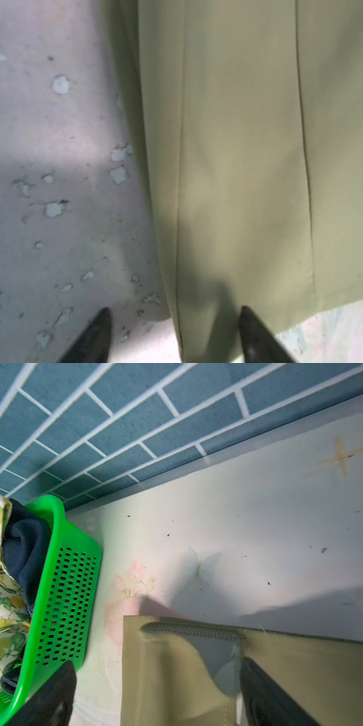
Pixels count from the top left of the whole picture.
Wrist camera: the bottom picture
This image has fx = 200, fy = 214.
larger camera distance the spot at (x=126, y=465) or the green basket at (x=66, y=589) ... spot at (x=126, y=465)
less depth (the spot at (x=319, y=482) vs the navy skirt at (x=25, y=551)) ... spot at (x=319, y=482)
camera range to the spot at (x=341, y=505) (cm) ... 18.2
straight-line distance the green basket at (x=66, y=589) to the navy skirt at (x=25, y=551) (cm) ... 6.9
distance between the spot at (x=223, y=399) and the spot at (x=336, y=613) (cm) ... 19.5
